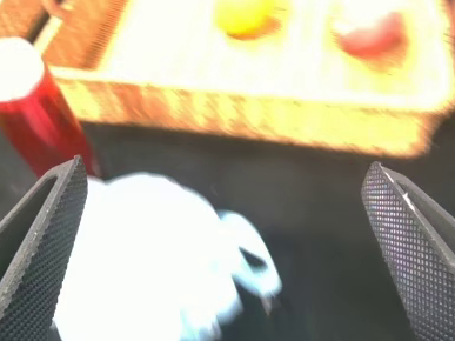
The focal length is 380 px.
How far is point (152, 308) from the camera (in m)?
0.221
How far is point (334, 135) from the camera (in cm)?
35.6
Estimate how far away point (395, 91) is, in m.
0.397
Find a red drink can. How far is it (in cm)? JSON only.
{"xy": [14, 87], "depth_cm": 25.6}
